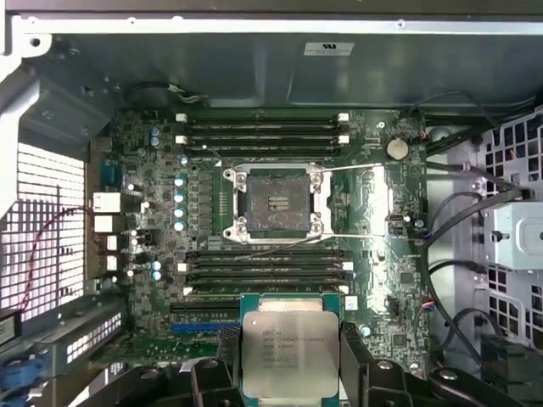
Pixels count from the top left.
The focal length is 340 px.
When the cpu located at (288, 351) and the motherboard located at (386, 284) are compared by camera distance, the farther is the motherboard.
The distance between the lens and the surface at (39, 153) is 22.3 centimetres.
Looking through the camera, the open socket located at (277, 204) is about 31.6 centimetres away.
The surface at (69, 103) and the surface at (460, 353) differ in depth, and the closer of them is the surface at (69, 103).
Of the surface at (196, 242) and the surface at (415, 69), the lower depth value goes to the surface at (415, 69).
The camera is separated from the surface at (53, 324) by 22.9 centimetres.
